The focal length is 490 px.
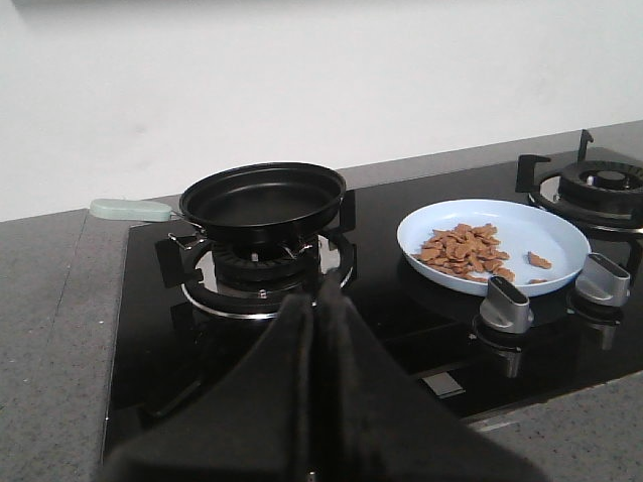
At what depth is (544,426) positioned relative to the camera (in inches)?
13.21

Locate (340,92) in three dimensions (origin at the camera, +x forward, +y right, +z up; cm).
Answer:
(74.2, 2.8, 22.6)

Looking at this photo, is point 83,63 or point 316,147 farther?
point 316,147

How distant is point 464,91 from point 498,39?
0.300ft

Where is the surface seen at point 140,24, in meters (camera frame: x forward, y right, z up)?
(0.623, -0.230, 0.276)

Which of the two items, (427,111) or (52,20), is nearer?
(52,20)

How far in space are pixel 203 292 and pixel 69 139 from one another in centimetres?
35.3

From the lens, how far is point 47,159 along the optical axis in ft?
2.193

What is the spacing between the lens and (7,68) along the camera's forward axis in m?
0.604

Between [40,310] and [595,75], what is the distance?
0.914m

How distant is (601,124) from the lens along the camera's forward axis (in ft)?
3.012

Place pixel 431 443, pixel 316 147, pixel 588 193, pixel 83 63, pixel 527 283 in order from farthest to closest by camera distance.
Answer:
pixel 316 147, pixel 83 63, pixel 588 193, pixel 527 283, pixel 431 443

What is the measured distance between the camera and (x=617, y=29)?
831 mm

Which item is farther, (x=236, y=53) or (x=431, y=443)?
(x=236, y=53)

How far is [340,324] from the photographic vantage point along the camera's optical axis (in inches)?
3.95

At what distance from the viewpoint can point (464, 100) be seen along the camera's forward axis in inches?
31.91

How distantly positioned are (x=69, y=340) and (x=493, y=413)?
357 mm

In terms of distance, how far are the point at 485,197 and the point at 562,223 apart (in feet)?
0.459

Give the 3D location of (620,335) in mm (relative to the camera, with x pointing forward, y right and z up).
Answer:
(402, 239, -75)

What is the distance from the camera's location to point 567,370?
375mm

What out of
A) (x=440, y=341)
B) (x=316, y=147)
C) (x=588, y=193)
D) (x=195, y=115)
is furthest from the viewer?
(x=316, y=147)

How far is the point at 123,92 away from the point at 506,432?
59.8 cm

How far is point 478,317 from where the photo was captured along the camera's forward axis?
43.0cm
